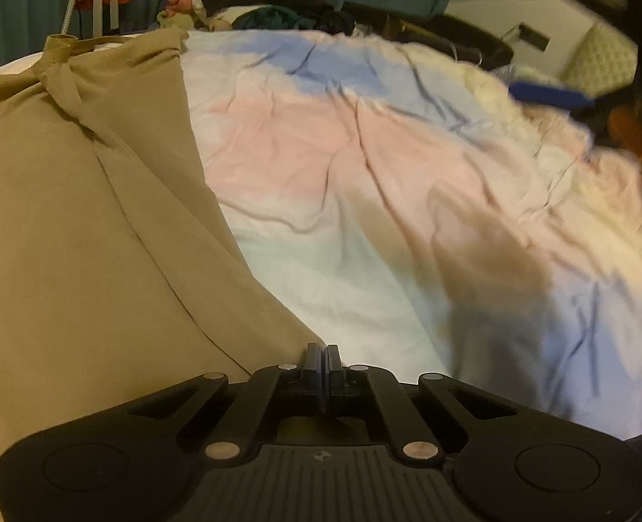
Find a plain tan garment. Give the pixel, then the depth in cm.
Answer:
(70, 227), 16.7 cm

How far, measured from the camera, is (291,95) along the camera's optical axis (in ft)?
1.17

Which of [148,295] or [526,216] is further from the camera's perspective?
[526,216]

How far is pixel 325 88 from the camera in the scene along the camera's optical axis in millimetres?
390

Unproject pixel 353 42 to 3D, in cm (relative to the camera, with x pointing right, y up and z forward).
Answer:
(6.0, 42.1, 54.5)

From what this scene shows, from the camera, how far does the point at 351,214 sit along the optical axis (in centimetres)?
24.3

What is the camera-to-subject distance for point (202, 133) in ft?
0.87

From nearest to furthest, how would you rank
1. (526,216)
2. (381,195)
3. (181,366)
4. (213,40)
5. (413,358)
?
1. (181,366)
2. (413,358)
3. (381,195)
4. (526,216)
5. (213,40)

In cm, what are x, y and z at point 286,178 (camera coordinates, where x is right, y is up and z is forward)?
(-2.7, 6.4, 25.3)

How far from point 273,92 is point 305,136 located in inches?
3.87

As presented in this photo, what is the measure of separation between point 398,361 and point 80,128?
1.032ft

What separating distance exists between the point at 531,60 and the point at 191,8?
5.277 feet

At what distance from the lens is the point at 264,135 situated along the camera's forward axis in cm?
28.6

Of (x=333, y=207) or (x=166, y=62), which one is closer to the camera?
(x=333, y=207)

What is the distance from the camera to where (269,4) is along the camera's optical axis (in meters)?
0.96

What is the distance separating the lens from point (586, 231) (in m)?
0.35

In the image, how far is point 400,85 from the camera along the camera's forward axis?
0.47 metres

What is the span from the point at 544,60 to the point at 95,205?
187.1cm

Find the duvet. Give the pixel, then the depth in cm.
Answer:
(365, 191), 26.6 cm
